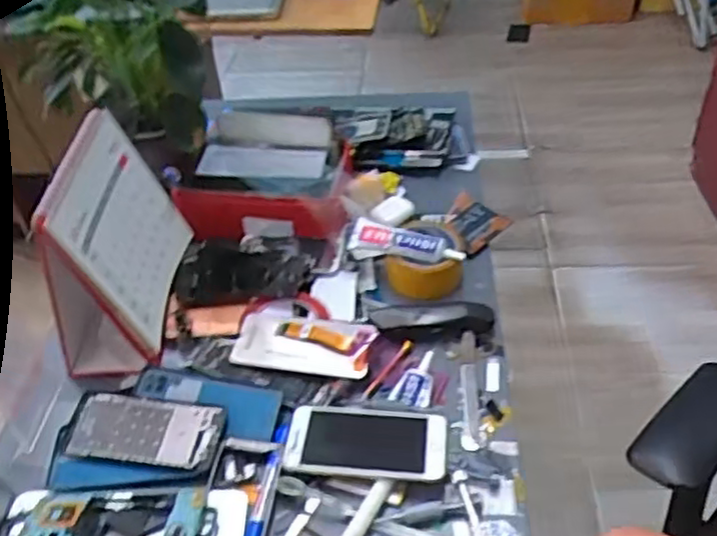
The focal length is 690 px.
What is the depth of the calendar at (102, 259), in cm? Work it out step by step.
Edges: (92, 109), (155, 362)
True span across the line of sight ≈ 29.9 cm
Span in pixels = √((155 − 92)² + (362 − 109)²) = 261 px
Distance from the camera = focal length × true span / span in pixels = 690 × 29.9 / 261 = 79.0 cm
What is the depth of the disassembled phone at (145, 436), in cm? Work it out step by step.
Edges: (74, 423), (218, 440)
True span across the line of sight ≈ 14.9 cm
Span in pixels = √((218 − 74)² + (440 − 423)²) = 145 px
Distance from the camera = focal length × true span / span in pixels = 690 × 14.9 / 145 = 70.9 cm
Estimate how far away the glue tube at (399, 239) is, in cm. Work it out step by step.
Edges: (346, 248), (466, 254)
True span across the line of sight ≈ 14.9 cm
Span in pixels = √((466 − 346)² + (254 − 248)²) = 120 px
Distance from the camera = focal length × true span / span in pixels = 690 × 14.9 / 120 = 85.7 cm
